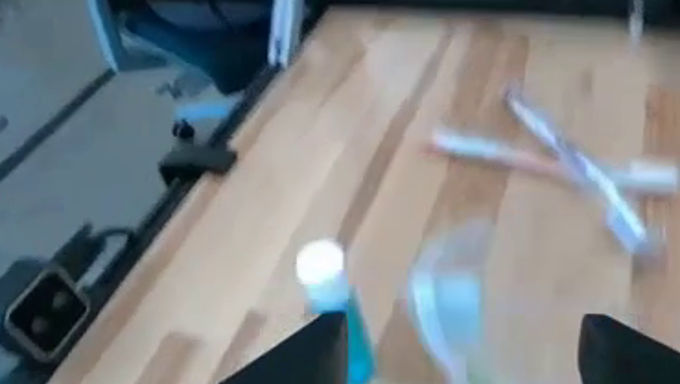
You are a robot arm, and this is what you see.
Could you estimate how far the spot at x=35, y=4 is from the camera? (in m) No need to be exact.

3.0 metres

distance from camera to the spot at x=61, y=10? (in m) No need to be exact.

2.9 metres

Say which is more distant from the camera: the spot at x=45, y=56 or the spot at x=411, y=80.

the spot at x=45, y=56

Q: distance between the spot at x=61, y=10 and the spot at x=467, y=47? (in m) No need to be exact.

2.8 metres

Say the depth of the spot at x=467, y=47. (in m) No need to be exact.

0.6 metres

